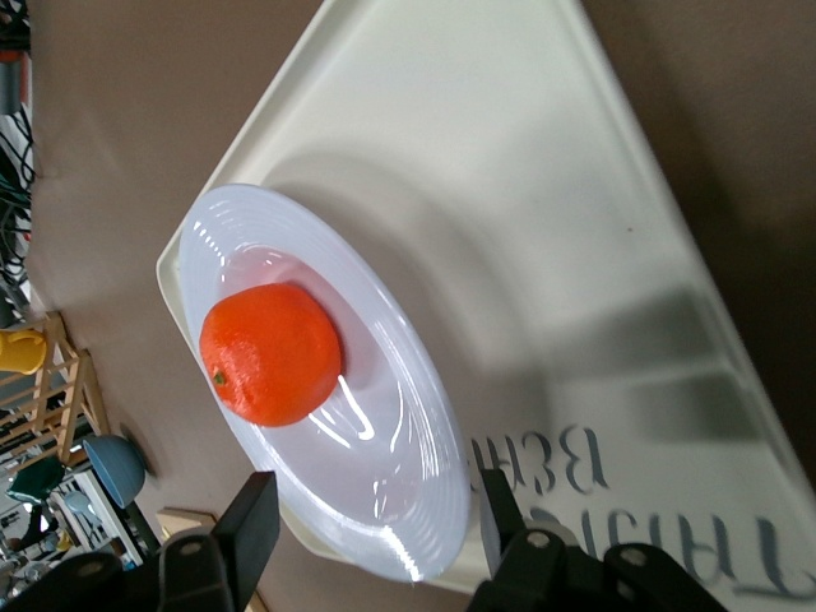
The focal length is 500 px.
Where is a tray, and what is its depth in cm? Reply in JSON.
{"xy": [466, 143], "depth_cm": 16.9}
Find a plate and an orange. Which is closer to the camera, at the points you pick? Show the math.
Plate: at (372, 468), depth: about 29.9 cm
Orange: at (270, 343), depth: about 23.2 cm
Depths: 23.2 < 29.9
Closer: orange
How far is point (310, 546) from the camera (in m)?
0.400
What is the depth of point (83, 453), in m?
0.948
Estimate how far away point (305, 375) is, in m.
0.242
